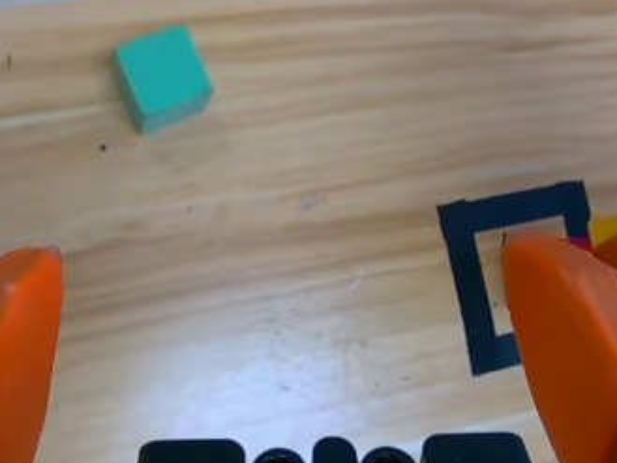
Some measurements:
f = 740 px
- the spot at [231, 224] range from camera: 41.6 centimeters.
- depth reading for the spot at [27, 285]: 11.5 centimeters.
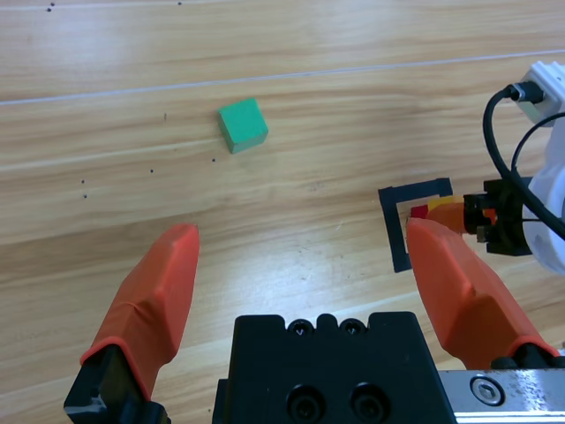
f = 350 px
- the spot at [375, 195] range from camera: 42.3 centimeters.
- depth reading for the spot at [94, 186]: 36.0 centimeters.
